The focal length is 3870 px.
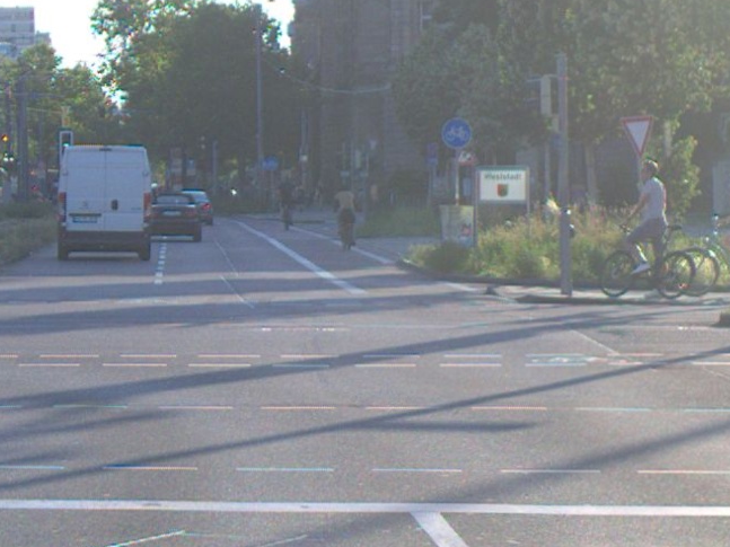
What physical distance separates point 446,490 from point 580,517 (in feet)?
4.83

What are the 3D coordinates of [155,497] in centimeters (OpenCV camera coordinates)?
(-101, 107, 1862)

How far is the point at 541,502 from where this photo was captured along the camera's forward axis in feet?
61.4

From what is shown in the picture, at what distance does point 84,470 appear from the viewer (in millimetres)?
20276

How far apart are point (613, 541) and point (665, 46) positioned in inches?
2098

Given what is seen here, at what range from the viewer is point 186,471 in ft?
66.8

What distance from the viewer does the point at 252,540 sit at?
54.3 feet

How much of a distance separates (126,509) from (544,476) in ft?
10.2

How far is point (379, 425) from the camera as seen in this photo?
24.5 metres

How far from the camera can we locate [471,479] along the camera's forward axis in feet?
65.9

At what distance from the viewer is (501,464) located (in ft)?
69.5

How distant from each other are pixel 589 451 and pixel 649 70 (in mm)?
48345

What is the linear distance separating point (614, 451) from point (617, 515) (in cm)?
414

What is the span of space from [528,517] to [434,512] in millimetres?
430

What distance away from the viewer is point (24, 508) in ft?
58.9

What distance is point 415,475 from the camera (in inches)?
801

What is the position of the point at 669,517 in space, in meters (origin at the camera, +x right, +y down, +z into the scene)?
(1.40, 1.11, 17.90)

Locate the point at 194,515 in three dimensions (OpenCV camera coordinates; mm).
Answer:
(-775, 1100, 17655)
